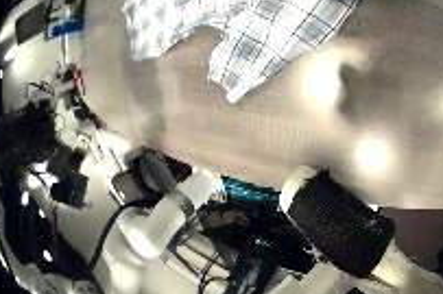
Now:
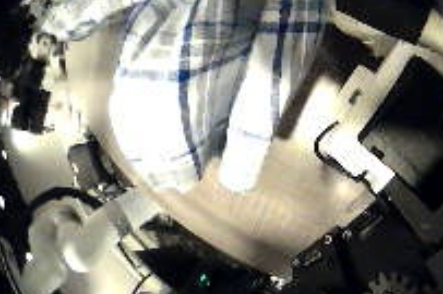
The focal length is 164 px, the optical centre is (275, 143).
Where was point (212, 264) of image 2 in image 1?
[268, 223]
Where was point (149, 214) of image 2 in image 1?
[207, 193]
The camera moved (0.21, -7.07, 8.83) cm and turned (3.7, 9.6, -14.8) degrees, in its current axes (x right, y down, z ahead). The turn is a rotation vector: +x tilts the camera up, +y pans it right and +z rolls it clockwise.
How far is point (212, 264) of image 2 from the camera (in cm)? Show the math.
In image 1: (268, 223)
Lens distortion: too large to triangulate
Depth ~ 35.6 cm
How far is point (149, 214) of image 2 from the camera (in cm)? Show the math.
In image 1: (207, 193)
Lens distortion: too large to triangulate
Depth ~ 34.0 cm
